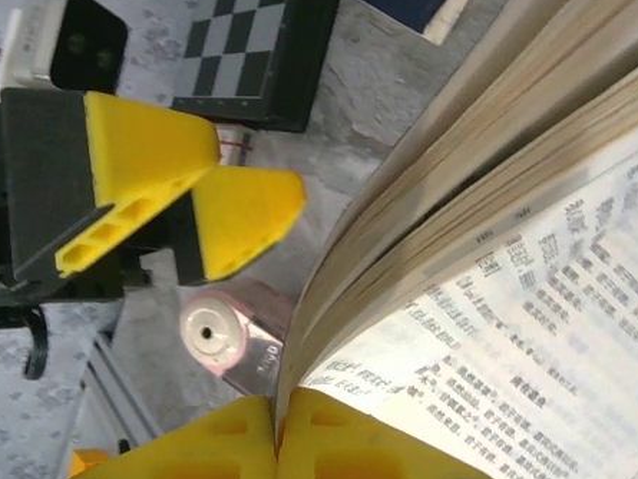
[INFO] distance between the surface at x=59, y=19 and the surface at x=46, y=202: 8.8cm
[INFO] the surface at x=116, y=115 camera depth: 13.9cm
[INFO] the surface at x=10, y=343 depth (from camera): 64.5cm
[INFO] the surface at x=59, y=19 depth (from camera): 18.7cm
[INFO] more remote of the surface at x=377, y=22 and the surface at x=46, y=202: the surface at x=377, y=22
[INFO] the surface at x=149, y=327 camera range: 61.1cm
